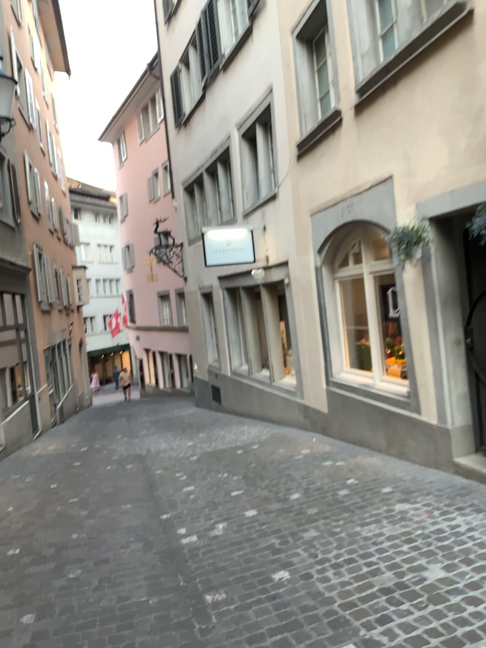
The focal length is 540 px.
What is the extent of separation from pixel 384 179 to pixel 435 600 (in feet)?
11.2

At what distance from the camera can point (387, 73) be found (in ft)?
15.1

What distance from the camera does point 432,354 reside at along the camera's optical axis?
180 inches

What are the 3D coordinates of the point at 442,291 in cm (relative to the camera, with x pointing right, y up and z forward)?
(166, 26, 454)

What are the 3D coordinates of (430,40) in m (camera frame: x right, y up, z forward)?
(1.41, 2.14, 4.13)

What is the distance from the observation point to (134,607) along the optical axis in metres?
3.07

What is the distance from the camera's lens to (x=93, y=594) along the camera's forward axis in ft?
10.7

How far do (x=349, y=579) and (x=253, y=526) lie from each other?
118 centimetres

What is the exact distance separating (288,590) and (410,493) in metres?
1.57

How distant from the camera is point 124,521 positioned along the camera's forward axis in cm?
450

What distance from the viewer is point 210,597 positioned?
3078 millimetres

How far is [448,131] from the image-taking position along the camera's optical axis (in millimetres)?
4078

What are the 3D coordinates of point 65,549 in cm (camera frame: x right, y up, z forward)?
(-131, -168, 402)

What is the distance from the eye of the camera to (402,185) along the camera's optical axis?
466 cm

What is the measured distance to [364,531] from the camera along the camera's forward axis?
361 centimetres

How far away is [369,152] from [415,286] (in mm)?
1298
